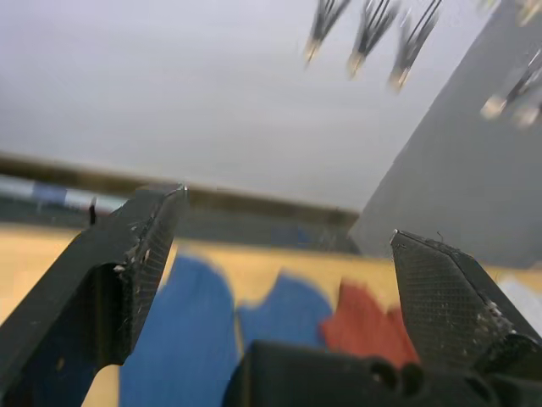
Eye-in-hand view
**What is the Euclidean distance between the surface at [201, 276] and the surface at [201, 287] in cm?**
1.2 cm

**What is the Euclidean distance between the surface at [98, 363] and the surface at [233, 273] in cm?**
25.1 cm

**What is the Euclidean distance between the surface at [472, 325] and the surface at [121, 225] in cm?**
7.6 cm

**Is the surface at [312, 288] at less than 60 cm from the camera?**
yes

